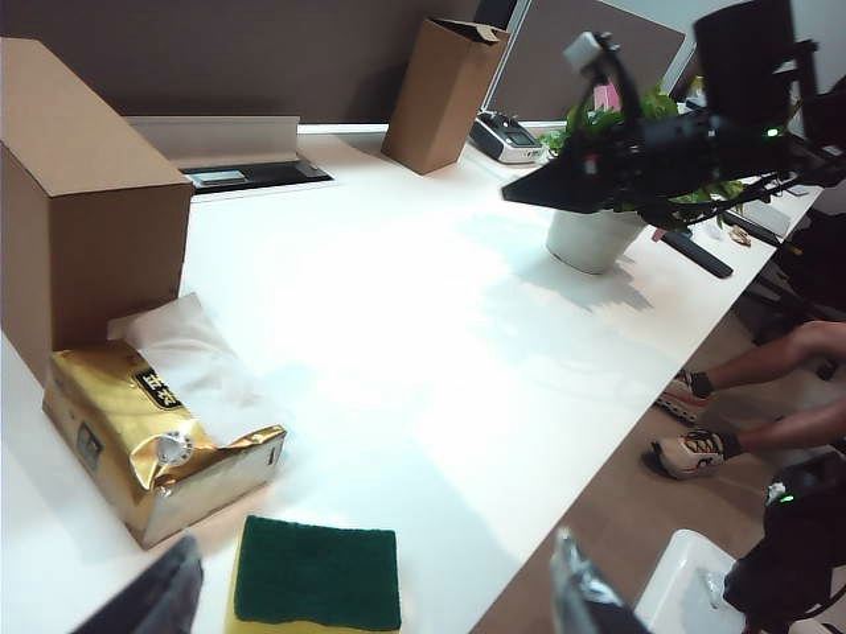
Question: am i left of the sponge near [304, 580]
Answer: no

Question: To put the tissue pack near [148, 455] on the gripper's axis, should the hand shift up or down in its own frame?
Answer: down

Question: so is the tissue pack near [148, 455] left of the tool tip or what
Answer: yes

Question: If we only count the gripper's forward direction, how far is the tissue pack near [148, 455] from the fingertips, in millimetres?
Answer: 215 millimetres

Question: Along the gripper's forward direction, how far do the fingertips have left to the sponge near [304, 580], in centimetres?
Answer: 18.1 centimetres

